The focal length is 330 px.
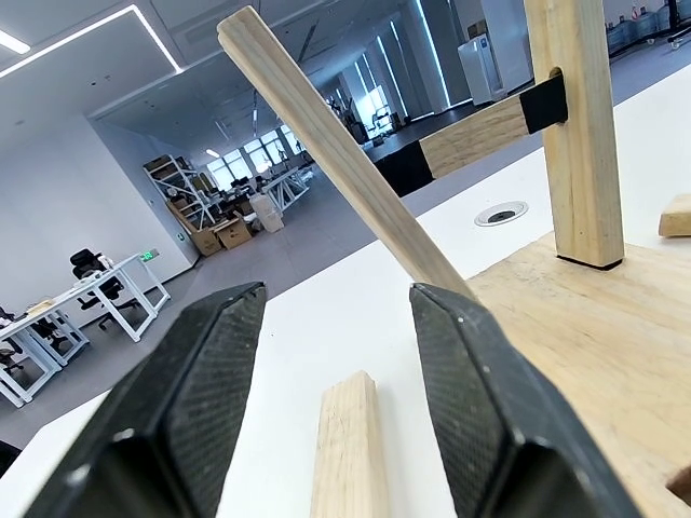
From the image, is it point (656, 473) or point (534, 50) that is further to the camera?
point (534, 50)

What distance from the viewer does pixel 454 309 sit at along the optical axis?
0.242ft

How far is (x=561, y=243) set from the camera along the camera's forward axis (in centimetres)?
22.7

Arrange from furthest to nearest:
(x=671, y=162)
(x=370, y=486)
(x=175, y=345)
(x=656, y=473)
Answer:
1. (x=671, y=162)
2. (x=370, y=486)
3. (x=656, y=473)
4. (x=175, y=345)

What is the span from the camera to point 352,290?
0.396 metres

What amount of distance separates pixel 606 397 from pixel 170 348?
0.168m

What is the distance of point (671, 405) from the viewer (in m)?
0.125

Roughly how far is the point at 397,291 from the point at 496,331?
0.280 meters

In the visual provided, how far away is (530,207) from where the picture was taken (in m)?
0.374

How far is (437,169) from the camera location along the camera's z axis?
0.606 ft

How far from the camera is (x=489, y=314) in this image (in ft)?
0.236

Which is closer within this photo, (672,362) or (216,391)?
(216,391)

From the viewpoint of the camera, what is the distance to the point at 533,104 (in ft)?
0.606

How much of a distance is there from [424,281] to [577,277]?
105 millimetres

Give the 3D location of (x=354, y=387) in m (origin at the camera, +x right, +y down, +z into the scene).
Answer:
(0.006, 0.074, 0.216)

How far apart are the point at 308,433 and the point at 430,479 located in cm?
9.6

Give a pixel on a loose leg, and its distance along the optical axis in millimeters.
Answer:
(349, 453), 173 millimeters

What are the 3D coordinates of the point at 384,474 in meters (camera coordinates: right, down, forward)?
(0.021, 0.106, 0.176)
